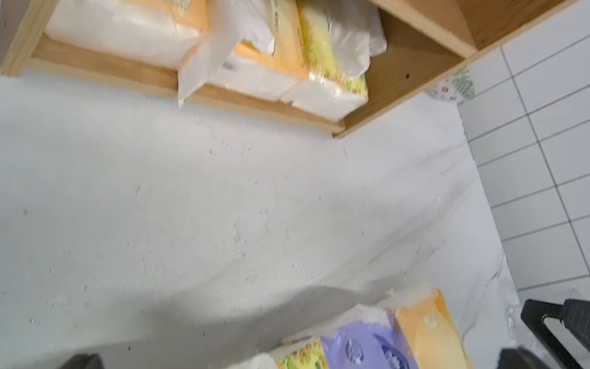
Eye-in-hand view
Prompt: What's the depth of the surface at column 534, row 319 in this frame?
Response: around 11.4 in

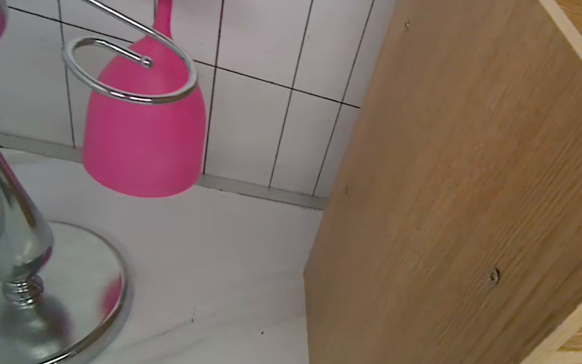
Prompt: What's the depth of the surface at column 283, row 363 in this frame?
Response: around 18.6 in

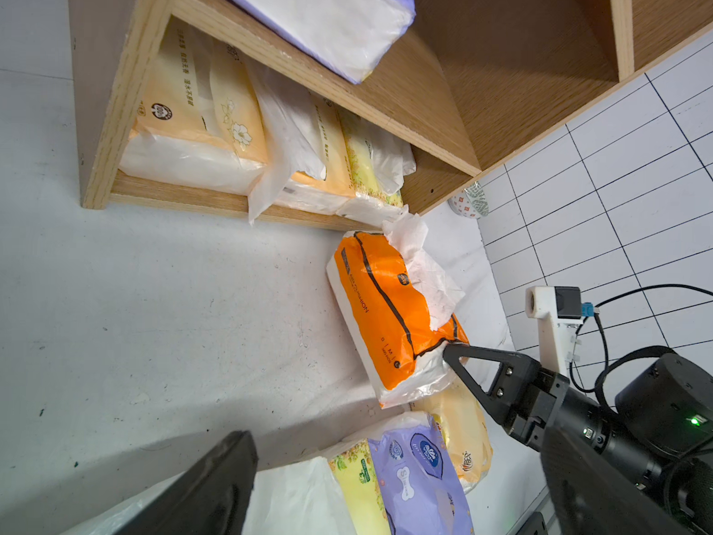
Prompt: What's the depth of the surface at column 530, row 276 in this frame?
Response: around 28.5 in

